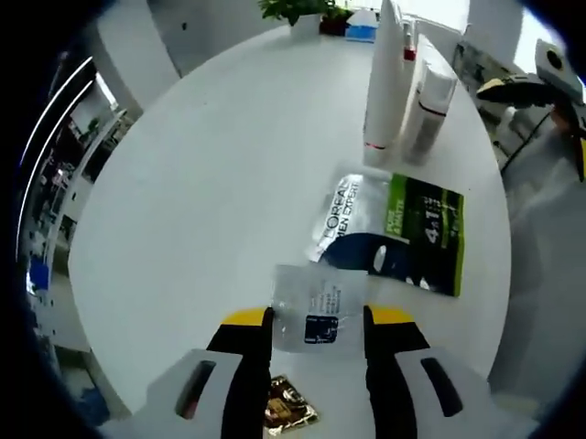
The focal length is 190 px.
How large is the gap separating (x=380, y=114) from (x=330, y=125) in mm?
118

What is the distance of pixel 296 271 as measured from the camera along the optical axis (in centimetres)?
12.5

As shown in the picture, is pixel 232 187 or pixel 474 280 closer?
pixel 474 280

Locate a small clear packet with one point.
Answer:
[316, 311]

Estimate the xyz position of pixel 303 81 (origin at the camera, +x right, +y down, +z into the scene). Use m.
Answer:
(-0.018, -0.296, 0.320)

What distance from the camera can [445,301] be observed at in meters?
0.144

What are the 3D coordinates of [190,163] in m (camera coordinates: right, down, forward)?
(-0.197, -0.101, 0.259)

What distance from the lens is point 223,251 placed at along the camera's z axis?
192 mm

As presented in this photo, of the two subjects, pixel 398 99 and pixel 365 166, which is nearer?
pixel 398 99

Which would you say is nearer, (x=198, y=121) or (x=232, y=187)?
(x=232, y=187)

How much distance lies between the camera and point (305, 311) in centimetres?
11.7

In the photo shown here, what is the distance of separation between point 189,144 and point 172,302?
0.269 meters

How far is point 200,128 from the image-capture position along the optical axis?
300 mm

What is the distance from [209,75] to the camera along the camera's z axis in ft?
1.557

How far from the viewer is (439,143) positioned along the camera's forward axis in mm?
219

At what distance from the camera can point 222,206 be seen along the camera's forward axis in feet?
0.705

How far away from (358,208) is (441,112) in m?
0.131

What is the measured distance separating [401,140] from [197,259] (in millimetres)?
295

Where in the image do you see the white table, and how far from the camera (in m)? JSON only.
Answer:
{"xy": [201, 183], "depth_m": 0.235}
